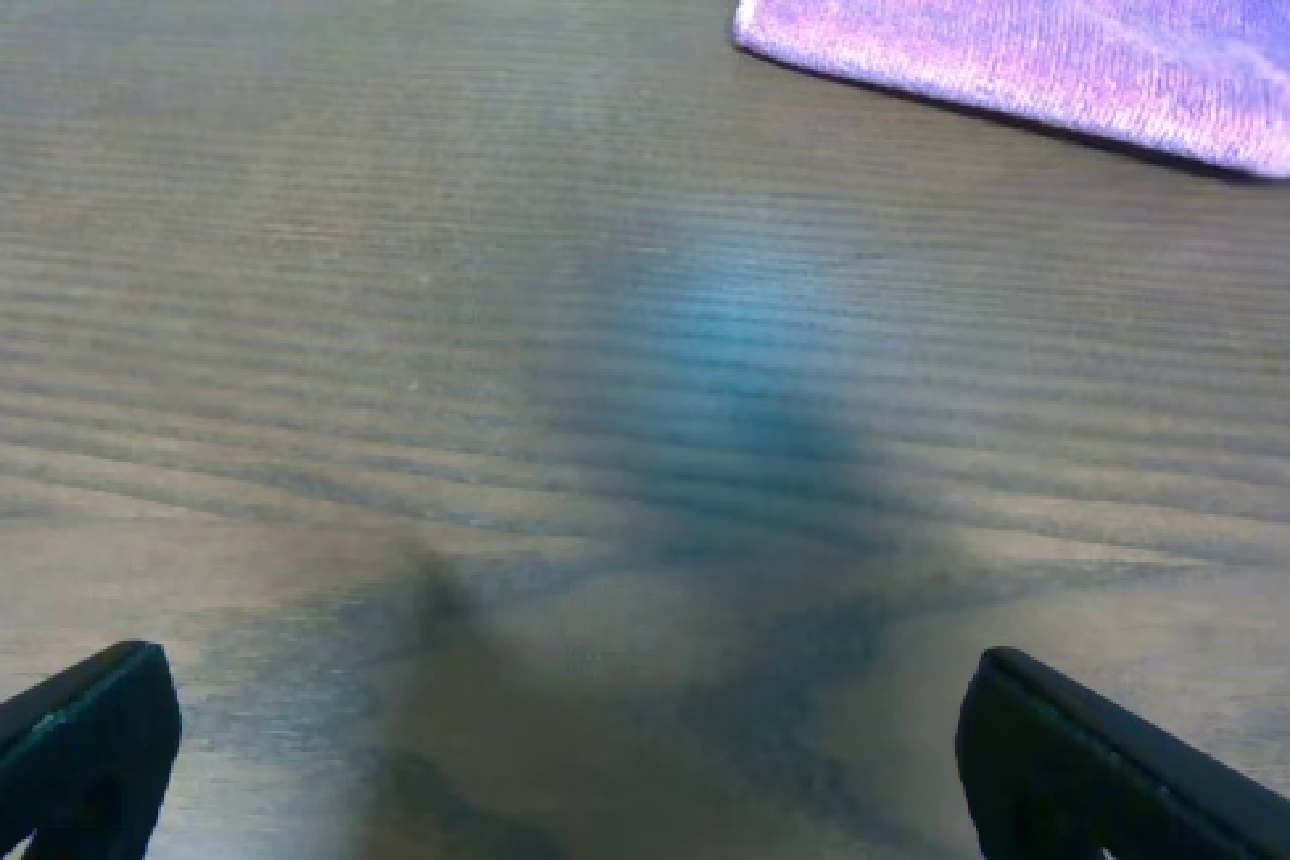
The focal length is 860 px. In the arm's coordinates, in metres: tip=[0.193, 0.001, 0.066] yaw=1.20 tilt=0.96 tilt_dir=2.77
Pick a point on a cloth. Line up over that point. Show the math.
Cloth: pixel (1167, 30)
Where the gripper would land: (552, 760)
Offset right in the picture: about 0.177 m
Offset up in the picture: about 0.198 m
Picture right, in the arm's axes = (cos(yaw), sin(yaw)) = (cos(1.20), sin(1.20)) = (0.362, 0.932)
Picture up, in the arm's axes = (-sin(yaw), cos(yaw)) = (-0.932, 0.362)
Move = offset right * picture right + offset up * picture up = 0.177 * (0.362, 0.932) + 0.198 * (-0.932, 0.362) = (-0.120, 0.237) m
Goal = tip + move = (0.193, 0.001) + (-0.120, 0.237) = (0.073, 0.238) m
Distance to move = sqrt((-0.120)^2 + 0.237^2) = 0.266 m
Lined up already (within 0.02 m)? 0.266 >= 0.02, so no
